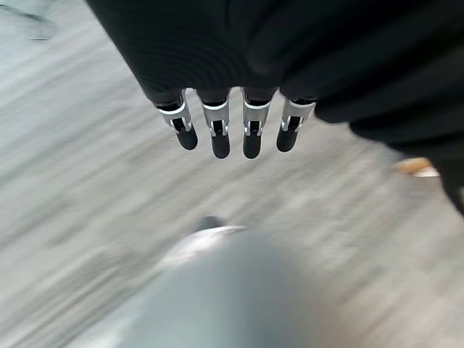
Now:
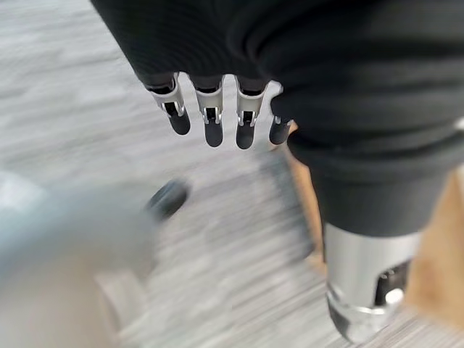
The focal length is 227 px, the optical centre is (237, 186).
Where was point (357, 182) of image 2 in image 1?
on the gripper
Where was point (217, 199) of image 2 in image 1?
hidden
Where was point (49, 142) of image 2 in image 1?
[142, 115]
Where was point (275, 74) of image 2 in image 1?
on the gripper
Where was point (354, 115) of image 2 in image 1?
on the gripper
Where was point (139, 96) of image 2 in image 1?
hidden
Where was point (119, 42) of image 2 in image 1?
on the gripper
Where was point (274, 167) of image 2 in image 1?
hidden
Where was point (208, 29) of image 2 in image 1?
on the gripper
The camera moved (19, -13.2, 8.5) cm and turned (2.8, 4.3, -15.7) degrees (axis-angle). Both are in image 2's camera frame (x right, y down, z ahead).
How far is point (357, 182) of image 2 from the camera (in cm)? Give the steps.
Same point in image 1: it moves with the camera, so can't triangulate
Estimated depth ≈ 6.1 cm
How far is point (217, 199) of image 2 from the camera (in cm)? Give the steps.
Same point in image 1: hidden, so can't triangulate
Estimated depth ≈ 61.3 cm
